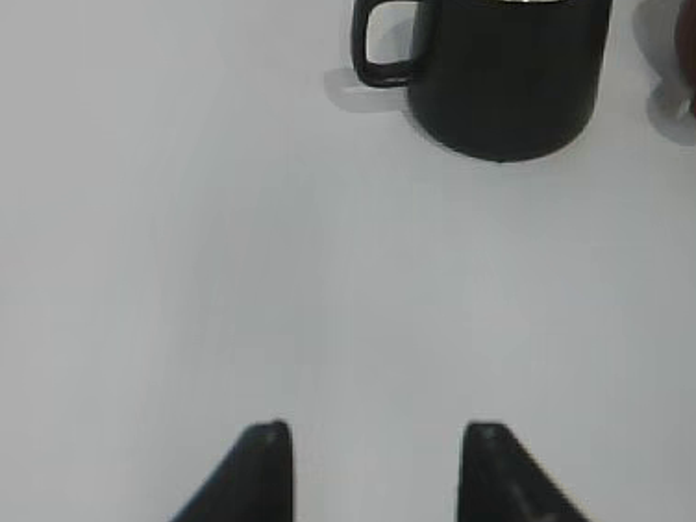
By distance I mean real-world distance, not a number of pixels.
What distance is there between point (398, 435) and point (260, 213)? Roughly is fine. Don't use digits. Twelve centimetres
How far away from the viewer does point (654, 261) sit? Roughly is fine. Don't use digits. Thirty-seven centimetres
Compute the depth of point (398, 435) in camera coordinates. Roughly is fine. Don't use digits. Thirty-two centimetres
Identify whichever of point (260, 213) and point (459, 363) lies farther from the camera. Point (260, 213)
